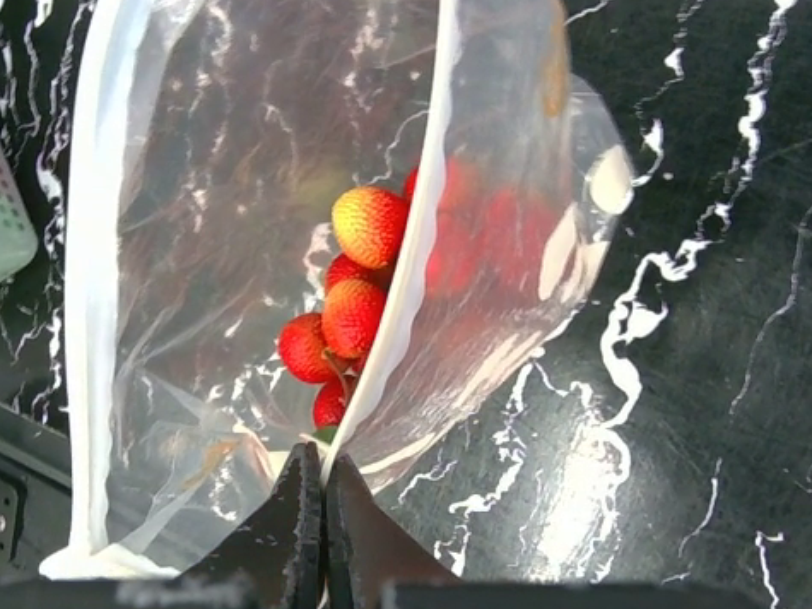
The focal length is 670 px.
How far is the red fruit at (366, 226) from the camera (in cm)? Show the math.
True size ~ 2.5 cm
Opposite edges: (358, 262), (376, 189)
Apparent size = sqrt((376 - 358)**2 + (262 - 189)**2) = 75 px
Depth = focal length * true size / apparent size = 670 * 2.5 / 75 = 22.3 cm
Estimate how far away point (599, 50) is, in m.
0.31
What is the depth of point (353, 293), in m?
0.22
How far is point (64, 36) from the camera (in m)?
0.44
